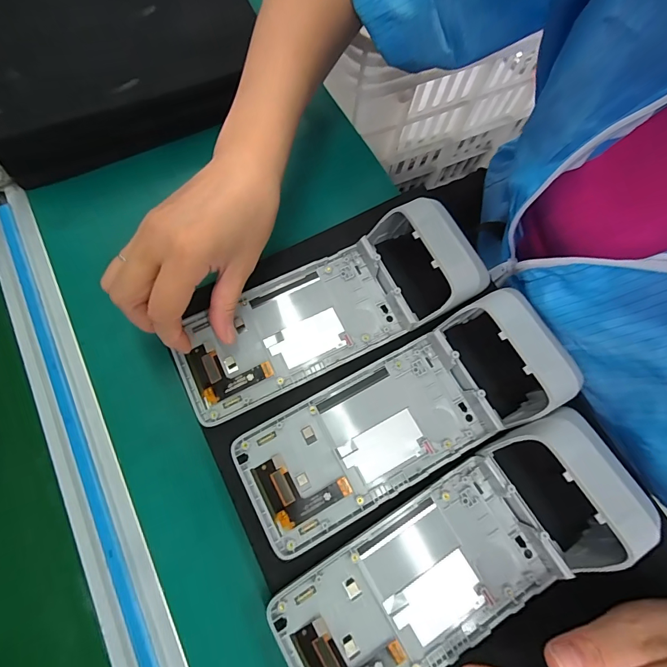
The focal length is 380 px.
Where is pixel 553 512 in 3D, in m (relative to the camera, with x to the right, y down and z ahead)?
(0.146, 0.119, 0.272)

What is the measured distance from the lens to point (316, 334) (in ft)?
0.950

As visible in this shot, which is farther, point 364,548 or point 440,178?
point 440,178

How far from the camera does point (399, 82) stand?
1.186ft

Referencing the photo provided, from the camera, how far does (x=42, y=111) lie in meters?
0.288

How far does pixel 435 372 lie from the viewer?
28.7 cm

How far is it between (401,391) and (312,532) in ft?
0.360

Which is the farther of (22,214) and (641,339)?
(22,214)

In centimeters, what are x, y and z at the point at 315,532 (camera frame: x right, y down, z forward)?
(-1.2, 12.7, 25.2)

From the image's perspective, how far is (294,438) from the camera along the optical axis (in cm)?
26.8

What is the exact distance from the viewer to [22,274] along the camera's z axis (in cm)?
30.6

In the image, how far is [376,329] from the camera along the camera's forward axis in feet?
0.957

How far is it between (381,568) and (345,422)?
91 mm

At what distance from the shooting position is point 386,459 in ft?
0.879

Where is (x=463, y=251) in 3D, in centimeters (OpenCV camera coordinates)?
(8.8, -5.7, 26.5)

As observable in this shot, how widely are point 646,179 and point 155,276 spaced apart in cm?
28.0

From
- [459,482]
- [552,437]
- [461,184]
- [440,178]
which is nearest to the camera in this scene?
[552,437]

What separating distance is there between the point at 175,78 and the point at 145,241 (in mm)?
183

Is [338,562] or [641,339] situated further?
[338,562]

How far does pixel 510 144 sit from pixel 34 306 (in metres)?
0.508

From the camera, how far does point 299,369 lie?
28.1 cm

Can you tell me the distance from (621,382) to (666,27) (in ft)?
0.589

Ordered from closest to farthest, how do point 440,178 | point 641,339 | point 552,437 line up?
point 641,339
point 552,437
point 440,178
